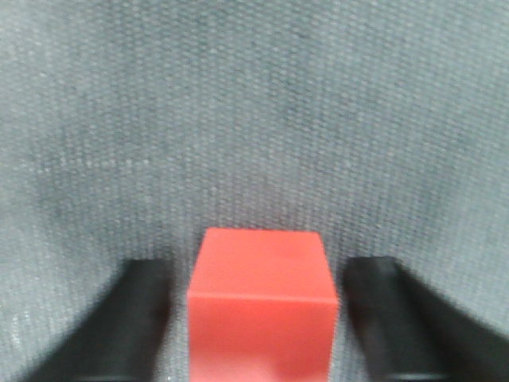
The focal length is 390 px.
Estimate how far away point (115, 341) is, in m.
0.079
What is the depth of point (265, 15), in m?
0.094
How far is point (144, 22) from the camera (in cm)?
9.6
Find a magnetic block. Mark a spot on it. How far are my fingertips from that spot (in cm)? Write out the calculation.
Where the fingertips would meet: pixel (255, 275), depth ≈ 12.0 cm
Magnetic block: pixel (264, 304), depth ≈ 8.6 cm
Forward = object depth − fingertip depth = 8.6 − 12.0 = -3.4 cm
Right of the fingertips ≈ 0.2 cm
Down from the fingertips ≈ -0.2 cm
Distance = √(forward² + right² + down²) = √((-3.4)² + 0.2² + (-0.2)²) = 3.4 cm
